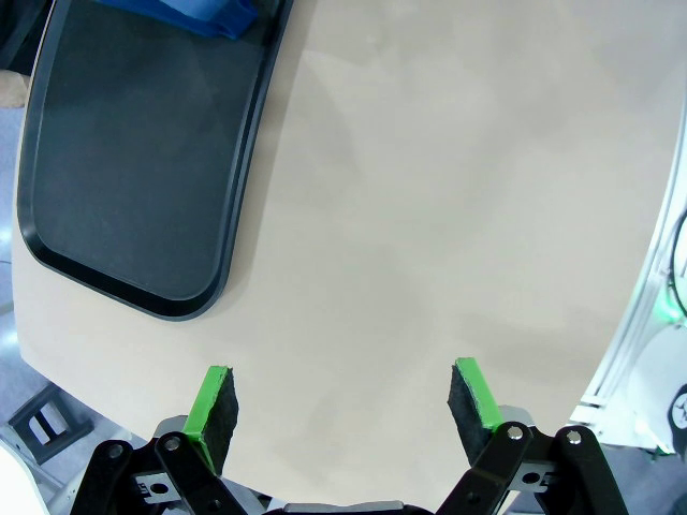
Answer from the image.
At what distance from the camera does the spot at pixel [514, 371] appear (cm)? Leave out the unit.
27
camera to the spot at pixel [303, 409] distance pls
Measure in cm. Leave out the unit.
31
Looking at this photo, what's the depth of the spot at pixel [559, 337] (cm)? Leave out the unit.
26
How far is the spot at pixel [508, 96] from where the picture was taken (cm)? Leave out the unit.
23
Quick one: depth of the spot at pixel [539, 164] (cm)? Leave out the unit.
24
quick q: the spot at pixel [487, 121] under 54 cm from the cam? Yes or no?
Yes
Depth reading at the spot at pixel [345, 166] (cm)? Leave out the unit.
26
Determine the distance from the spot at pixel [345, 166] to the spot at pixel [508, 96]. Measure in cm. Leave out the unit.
12
